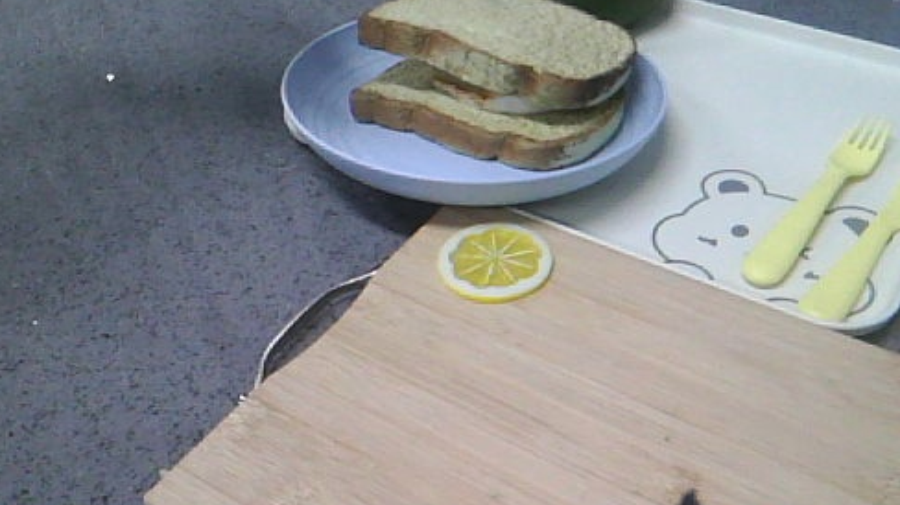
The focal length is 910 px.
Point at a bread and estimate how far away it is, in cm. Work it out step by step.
Pixel: (404, 100)
Edge pixels: (350, 95), (609, 136)
Size in the image = √((609 - 350)² + (136 - 95)²) = 262 px
Physical size ≈ 15.5 cm
Distance = focal length · physical size / size in the image = 910 · 15.5 / 262 = 53.8 cm
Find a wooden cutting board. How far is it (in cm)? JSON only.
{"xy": [465, 470], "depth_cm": 38.0}
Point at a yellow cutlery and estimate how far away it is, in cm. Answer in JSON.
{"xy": [830, 299], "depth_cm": 44.9}
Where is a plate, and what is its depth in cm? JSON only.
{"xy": [314, 93], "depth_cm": 55.7}
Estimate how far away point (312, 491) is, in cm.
37.7
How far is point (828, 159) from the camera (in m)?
0.531
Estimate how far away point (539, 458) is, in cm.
38.3
